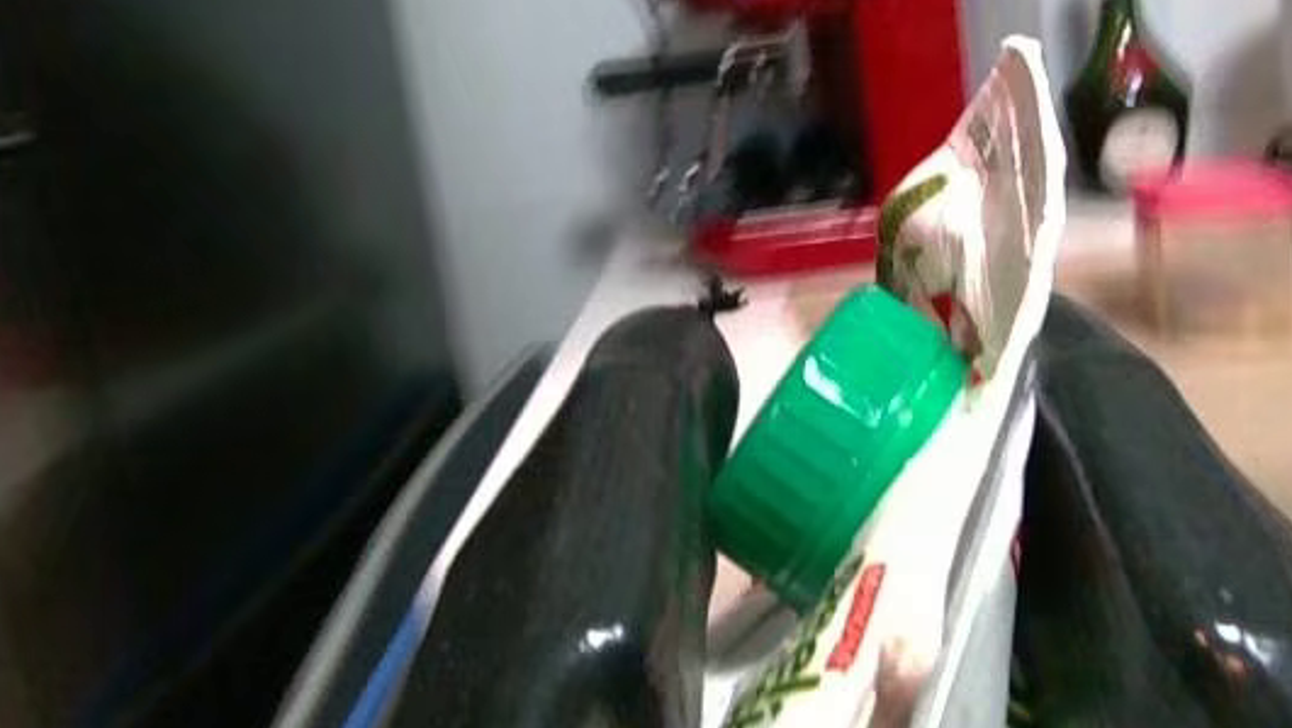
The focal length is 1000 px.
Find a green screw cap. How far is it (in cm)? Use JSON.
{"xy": [830, 429], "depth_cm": 7.8}
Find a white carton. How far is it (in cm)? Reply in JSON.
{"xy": [952, 592], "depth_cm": 6.7}
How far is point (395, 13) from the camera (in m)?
0.832
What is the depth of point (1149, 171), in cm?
75.7
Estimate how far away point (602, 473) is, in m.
0.065
